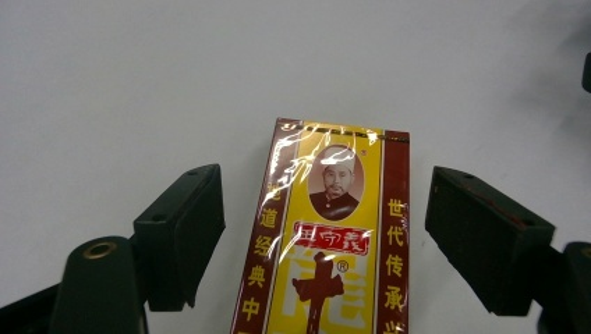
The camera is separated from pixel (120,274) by 6 cm.
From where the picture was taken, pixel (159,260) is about 7 cm away.
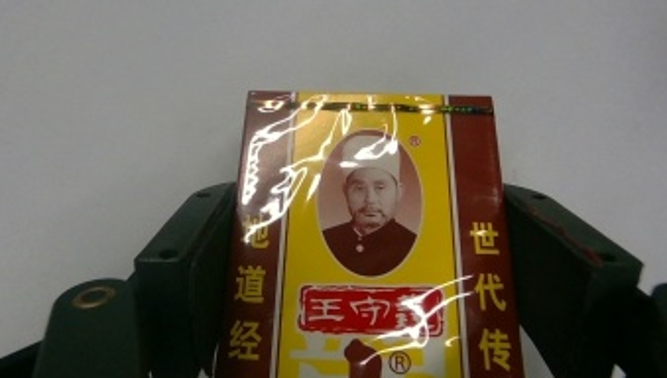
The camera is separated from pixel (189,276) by 7 cm.
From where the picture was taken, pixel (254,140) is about 10 cm away.
